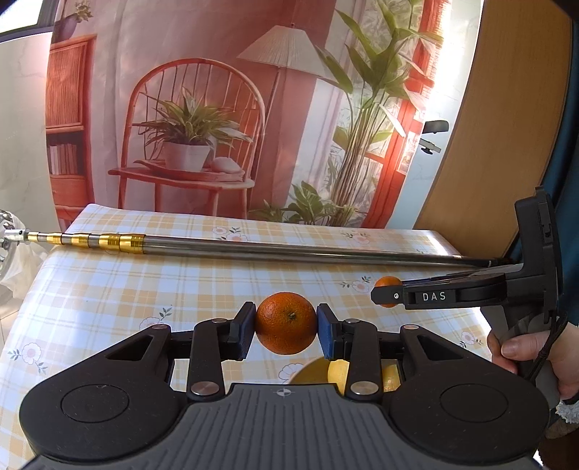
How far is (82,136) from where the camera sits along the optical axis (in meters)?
0.60

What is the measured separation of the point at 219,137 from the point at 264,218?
304 millimetres

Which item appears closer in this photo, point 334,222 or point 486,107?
point 486,107

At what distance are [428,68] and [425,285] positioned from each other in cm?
81.1

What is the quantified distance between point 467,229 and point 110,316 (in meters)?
0.88

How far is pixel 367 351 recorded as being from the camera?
0.258ft

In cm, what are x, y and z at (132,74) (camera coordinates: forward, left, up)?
(54.5, 41.7, 46.6)

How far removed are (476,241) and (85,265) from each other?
3.114 ft

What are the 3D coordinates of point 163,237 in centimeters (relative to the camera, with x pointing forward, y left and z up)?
(38.8, 18.7, 1.0)

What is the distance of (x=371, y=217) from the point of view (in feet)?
2.99

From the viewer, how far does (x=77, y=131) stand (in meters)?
0.59

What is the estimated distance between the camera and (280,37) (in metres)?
0.56

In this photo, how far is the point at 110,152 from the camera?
0.66 metres

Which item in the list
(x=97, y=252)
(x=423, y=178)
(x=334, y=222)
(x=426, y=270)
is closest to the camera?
(x=97, y=252)

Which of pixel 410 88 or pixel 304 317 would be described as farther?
pixel 410 88

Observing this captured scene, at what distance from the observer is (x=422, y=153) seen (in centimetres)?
98.7

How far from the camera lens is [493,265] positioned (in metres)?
0.59

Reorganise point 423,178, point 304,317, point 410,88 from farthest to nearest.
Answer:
point 423,178
point 410,88
point 304,317

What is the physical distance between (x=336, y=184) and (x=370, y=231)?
27.5 centimetres

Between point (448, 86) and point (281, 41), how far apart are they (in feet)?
1.86

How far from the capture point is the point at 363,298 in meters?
0.41

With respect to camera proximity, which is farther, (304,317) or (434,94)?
(434,94)

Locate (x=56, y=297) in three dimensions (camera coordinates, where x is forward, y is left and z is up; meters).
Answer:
(0.266, 0.310, -0.071)
